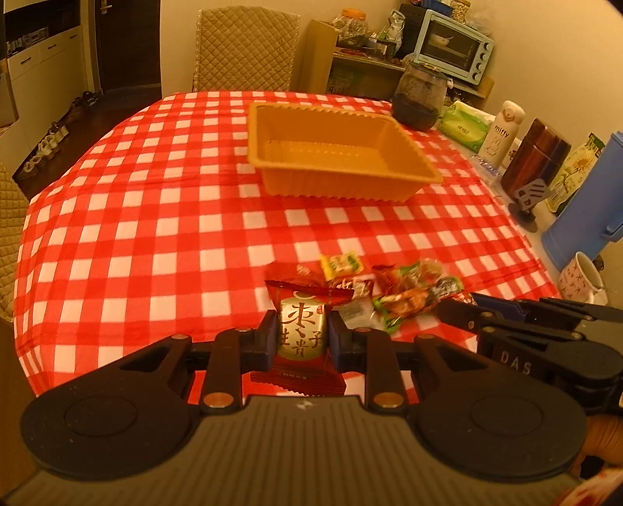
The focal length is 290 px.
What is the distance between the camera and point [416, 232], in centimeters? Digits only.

39.4

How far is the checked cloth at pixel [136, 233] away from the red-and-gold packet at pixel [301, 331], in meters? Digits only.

0.277

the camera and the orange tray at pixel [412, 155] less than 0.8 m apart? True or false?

true

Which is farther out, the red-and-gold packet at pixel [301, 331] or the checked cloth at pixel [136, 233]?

checked cloth

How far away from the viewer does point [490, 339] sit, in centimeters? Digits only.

12.4

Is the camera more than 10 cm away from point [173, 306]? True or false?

true

